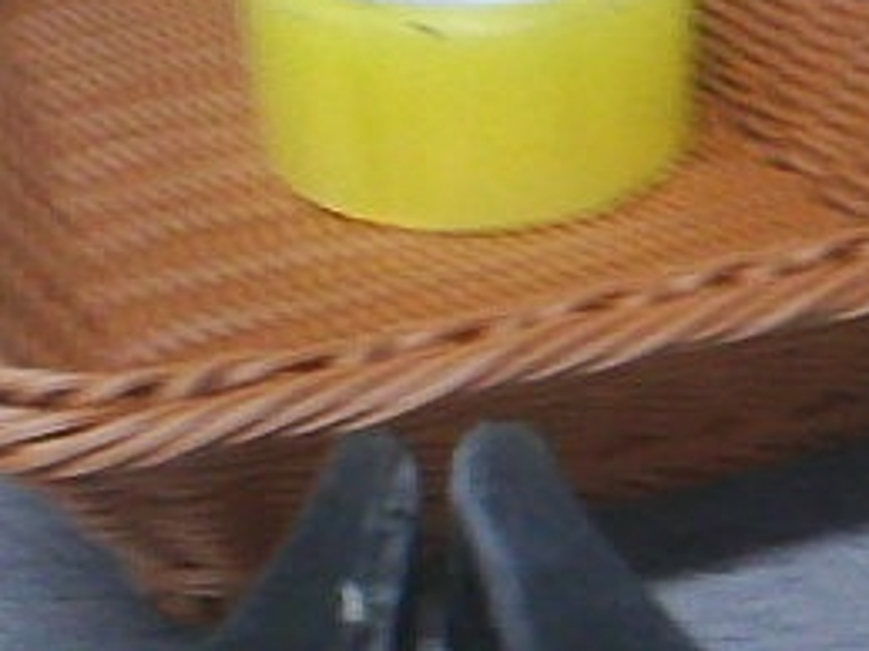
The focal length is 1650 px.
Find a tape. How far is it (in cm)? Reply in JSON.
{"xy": [468, 31], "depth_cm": 34.8}
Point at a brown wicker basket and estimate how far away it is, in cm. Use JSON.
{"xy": [125, 317], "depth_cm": 35.0}
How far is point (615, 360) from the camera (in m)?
0.244
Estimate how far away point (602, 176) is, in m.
0.372
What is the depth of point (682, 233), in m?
0.372
